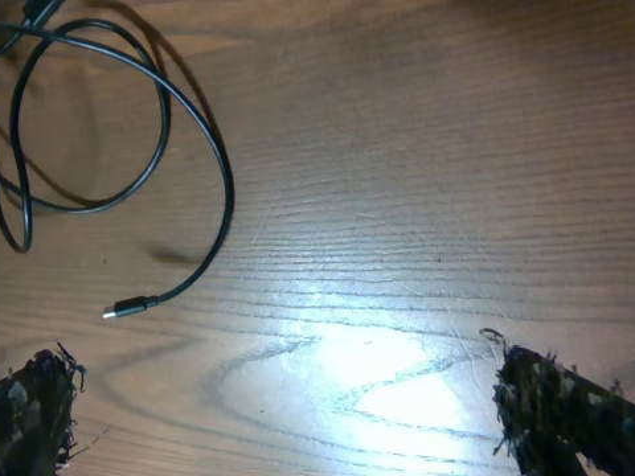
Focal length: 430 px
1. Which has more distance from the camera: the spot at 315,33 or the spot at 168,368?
spot at 168,368
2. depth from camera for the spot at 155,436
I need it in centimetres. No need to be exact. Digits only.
32
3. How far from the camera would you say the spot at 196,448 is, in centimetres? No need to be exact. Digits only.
31
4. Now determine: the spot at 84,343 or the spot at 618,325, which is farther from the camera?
spot at 84,343
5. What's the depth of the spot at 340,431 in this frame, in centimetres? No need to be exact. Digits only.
28
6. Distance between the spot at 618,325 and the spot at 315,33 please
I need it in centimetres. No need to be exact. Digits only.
22
